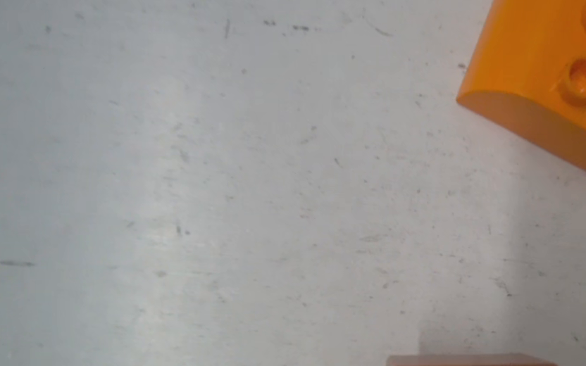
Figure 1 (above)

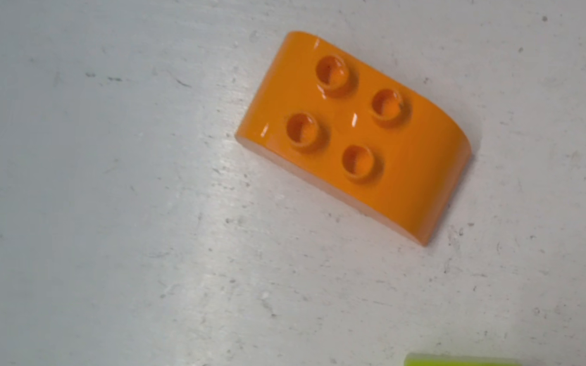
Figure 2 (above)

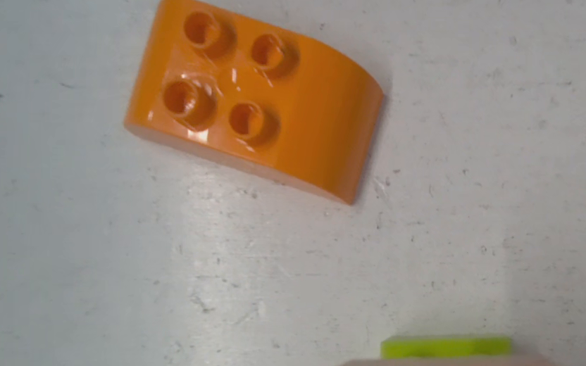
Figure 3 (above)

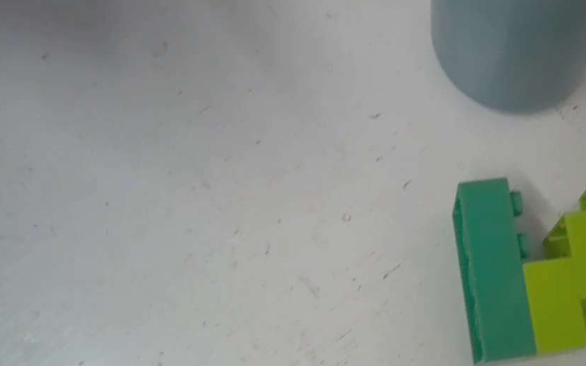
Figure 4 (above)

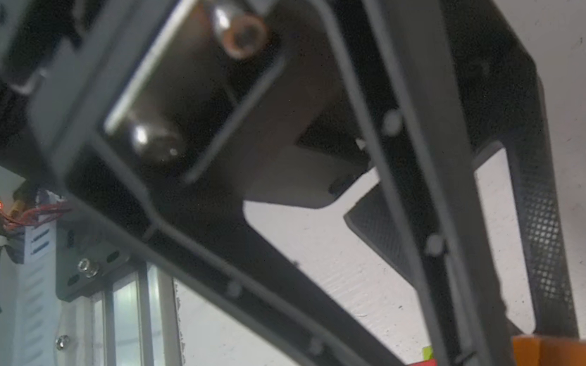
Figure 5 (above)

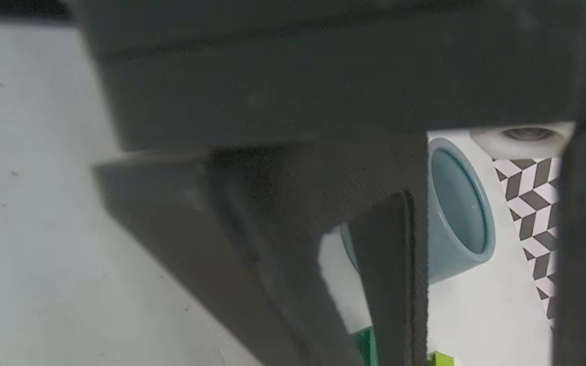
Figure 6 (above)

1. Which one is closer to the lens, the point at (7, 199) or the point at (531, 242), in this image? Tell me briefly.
The point at (7, 199), by the look of it.
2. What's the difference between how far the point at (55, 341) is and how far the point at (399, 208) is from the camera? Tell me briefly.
About 80 mm.
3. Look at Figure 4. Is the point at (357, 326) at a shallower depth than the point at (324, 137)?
Yes
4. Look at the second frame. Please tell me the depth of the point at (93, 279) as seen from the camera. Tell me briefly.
The point at (93, 279) sits about 158 mm away.
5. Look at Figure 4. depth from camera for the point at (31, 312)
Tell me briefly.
About 215 mm from the camera.
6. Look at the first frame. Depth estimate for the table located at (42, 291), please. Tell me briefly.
Estimated at 122 mm.
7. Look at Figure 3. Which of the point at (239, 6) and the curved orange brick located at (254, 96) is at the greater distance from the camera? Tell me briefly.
Looks like the point at (239, 6).
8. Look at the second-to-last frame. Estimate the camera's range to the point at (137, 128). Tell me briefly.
I'd estimate 73 mm.
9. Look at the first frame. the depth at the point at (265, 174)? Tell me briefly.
Maybe 124 mm.
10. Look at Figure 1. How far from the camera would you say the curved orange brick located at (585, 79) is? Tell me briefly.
Around 107 mm.
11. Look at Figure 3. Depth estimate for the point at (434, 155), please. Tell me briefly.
Approximately 132 mm.
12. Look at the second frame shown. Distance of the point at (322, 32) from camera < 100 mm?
No
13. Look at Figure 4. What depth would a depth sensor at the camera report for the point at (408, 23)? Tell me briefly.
Roughly 235 mm from the viewpoint.
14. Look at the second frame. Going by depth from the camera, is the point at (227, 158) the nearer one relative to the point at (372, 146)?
No
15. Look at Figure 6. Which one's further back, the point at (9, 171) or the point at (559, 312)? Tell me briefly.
The point at (9, 171), it's more distant.
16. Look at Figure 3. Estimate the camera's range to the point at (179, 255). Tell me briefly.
About 144 mm from the camera.
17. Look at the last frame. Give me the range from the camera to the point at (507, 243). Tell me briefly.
Maybe 522 mm.
